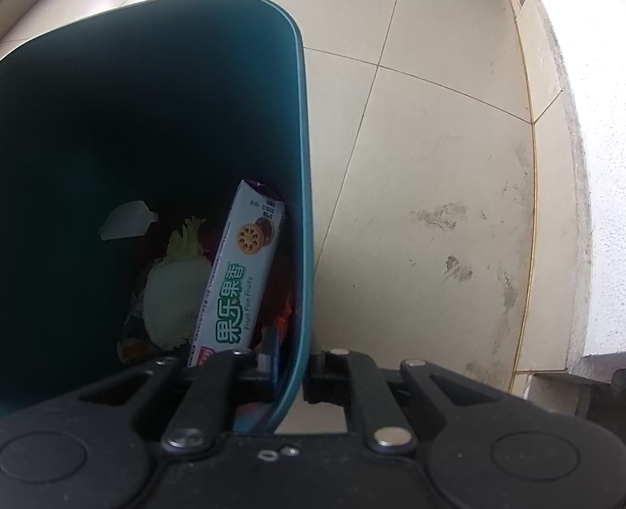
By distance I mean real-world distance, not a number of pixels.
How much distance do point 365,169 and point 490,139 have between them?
0.207 metres

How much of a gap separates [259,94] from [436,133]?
350mm

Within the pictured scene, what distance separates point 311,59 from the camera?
0.491 m

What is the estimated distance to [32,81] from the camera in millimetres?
154

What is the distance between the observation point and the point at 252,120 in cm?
20.7

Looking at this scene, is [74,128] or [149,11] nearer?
[149,11]

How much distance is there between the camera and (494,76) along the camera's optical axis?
0.498 meters

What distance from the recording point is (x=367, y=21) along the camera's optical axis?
526 millimetres

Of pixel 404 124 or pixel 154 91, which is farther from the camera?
pixel 404 124

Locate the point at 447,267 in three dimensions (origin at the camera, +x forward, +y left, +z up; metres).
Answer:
(0.398, -0.160, -0.015)

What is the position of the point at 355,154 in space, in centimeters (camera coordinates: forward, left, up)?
(43.9, -5.5, 12.8)

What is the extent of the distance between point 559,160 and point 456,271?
213 millimetres

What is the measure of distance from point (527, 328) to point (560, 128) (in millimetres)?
273

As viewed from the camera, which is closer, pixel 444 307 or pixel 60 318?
pixel 60 318

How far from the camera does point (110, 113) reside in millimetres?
209

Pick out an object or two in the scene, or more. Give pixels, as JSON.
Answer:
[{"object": "teal bin", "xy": [298, 131]}]

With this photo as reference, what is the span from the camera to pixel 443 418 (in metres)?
0.063

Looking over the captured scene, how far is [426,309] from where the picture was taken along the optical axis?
1.260ft
